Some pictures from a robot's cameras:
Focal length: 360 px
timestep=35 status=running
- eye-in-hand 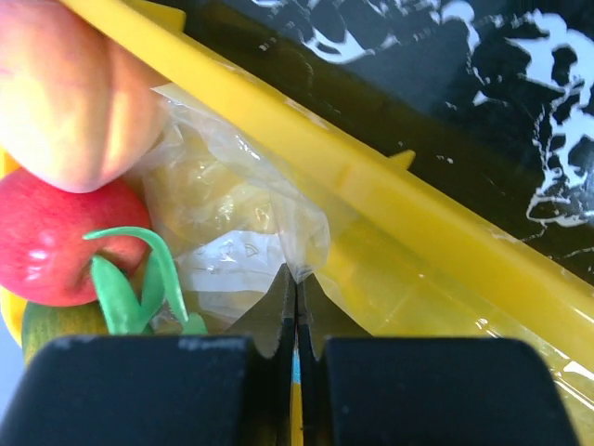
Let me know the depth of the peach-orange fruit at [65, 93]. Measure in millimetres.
Approx. 131mm
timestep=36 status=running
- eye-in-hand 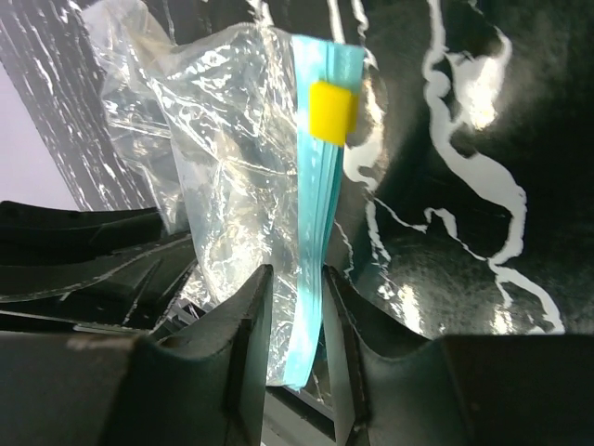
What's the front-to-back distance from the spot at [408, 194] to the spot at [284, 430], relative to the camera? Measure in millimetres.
Approx. 222mm
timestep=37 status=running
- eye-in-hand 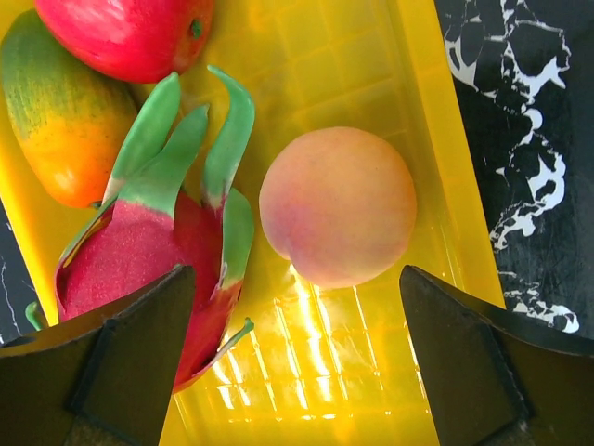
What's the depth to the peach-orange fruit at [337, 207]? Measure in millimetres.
Approx. 144mm
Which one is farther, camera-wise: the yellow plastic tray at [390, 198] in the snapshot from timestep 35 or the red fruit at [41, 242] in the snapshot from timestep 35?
The red fruit
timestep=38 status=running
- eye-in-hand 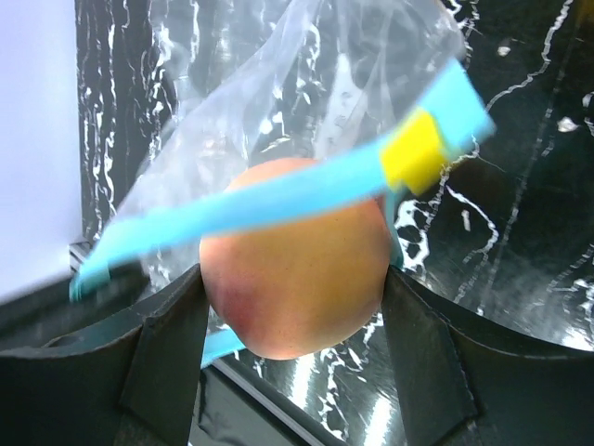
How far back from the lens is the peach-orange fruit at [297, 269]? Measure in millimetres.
Approx. 114mm
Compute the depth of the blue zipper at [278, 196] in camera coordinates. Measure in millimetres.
Approx. 98mm
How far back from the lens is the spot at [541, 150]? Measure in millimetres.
Approx. 178mm
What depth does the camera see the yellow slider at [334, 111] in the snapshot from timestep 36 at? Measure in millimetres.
Approx. 106mm
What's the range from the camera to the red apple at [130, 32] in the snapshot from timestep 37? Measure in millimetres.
Approx. 164mm
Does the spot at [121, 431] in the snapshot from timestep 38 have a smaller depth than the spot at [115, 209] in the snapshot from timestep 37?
Yes
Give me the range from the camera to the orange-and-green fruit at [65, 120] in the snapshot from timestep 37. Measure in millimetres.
Approx. 190mm
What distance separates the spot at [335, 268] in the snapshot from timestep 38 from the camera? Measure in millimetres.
Approx. 116mm
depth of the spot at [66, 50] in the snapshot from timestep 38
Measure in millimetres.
Approx. 533mm
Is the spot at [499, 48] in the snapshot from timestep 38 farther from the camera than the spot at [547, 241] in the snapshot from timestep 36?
Yes
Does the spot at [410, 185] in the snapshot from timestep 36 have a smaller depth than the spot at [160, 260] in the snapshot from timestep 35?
Yes
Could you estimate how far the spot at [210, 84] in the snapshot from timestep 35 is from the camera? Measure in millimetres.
Approx. 100mm
